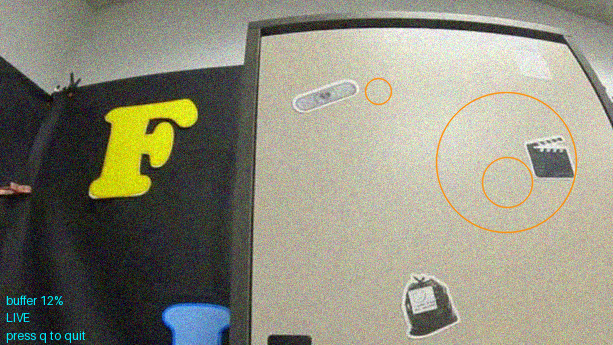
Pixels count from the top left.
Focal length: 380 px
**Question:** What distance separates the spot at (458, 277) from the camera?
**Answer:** approximately 257 millimetres

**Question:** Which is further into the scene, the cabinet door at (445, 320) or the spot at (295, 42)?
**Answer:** the spot at (295, 42)

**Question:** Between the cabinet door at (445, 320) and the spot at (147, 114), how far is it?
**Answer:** approximately 1027 millimetres

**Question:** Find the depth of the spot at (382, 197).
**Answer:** approximately 296 millimetres

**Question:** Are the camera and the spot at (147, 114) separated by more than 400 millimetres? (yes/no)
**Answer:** yes

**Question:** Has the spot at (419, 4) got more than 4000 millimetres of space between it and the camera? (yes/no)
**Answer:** no

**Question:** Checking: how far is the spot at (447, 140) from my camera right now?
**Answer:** approximately 315 millimetres

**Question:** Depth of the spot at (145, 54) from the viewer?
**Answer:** approximately 1362 millimetres

